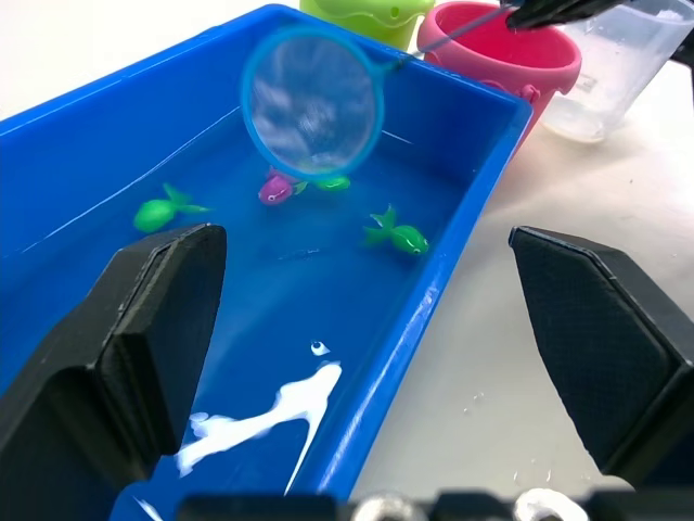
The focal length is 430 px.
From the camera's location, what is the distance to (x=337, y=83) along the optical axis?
227 mm

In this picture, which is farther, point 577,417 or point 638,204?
point 638,204

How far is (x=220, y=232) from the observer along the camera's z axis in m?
0.09

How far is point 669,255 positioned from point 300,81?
1.008ft

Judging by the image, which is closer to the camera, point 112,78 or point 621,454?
point 621,454

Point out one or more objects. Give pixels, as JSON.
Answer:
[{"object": "clear cup", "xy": [629, 64]}, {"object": "pink bucket", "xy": [499, 64]}]

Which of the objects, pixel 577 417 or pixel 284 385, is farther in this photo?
pixel 284 385

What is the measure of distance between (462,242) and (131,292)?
147 mm

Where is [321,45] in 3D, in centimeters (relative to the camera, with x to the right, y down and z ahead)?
(-1.1, -10.7, 21.5)

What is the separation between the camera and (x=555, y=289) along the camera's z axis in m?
0.08

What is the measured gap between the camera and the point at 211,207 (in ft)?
0.86

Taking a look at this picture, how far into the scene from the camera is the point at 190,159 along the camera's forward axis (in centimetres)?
27.7

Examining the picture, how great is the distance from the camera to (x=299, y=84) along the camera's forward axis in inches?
8.83

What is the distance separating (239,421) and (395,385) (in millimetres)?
80

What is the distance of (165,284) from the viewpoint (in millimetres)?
64

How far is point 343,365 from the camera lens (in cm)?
20.8

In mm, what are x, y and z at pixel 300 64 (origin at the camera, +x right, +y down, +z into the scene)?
(-22, -99, 219)

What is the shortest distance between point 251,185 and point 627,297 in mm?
246
